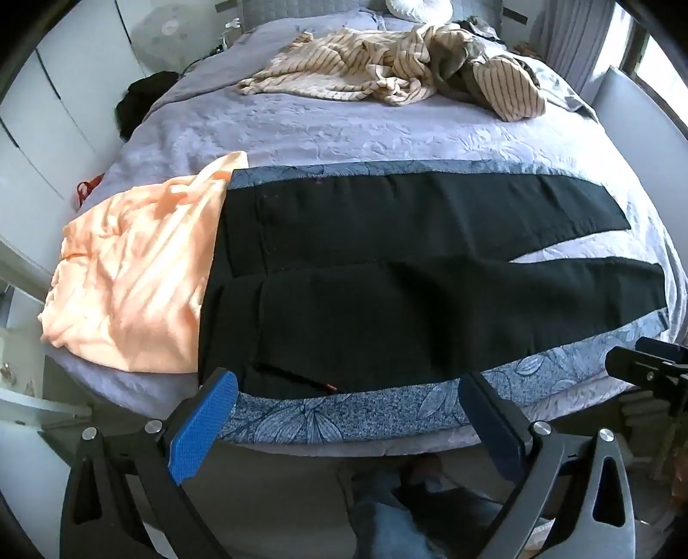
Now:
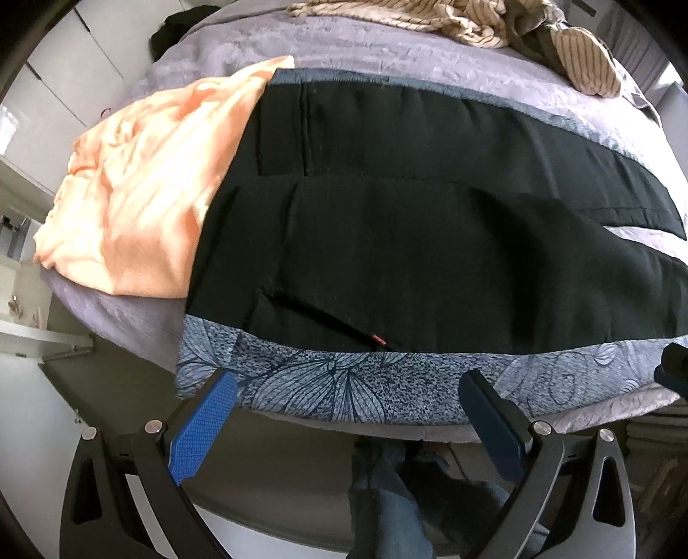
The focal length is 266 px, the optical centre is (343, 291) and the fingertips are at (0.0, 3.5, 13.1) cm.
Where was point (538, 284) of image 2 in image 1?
[449, 326]
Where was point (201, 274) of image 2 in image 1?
[205, 355]
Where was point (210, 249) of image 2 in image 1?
[208, 336]
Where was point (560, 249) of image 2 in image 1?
[467, 293]
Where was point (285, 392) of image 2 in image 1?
[274, 428]
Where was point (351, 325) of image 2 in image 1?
[312, 379]
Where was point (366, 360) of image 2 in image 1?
[324, 401]
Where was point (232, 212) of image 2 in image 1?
[220, 307]
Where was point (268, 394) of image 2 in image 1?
[263, 431]
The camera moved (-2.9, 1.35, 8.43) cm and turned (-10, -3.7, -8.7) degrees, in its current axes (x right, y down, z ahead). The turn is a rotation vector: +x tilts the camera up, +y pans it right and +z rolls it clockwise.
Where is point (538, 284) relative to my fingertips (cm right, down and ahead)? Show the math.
Same point in image 1: (449, 326)
Lens distortion: too large to triangulate
Estimated depth: about 16.4 cm
Right of the camera: about 14.9 cm
Down from the camera: about -0.5 cm
From the fingertips = (right, down, depth) - fingertips = (14.9, -0.5, 16.4) - (0.0, 3.5, 13.1) = (14.9, -4.0, 3.3) cm
Would closing now pinch that exact spot? no
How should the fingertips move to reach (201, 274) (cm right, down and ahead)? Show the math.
Same point in image 1: (205, 355)
Lens distortion: too large to triangulate
Estimated depth: about 17.2 cm
Right of the camera: about -10.3 cm
Down from the camera: about -1.2 cm
From the fingertips = (right, down, depth) - fingertips = (-10.3, -1.2, 17.2) - (0.0, 3.5, 13.1) = (-10.3, -4.7, 4.1) cm
Would closing now pinch that exact spot? no
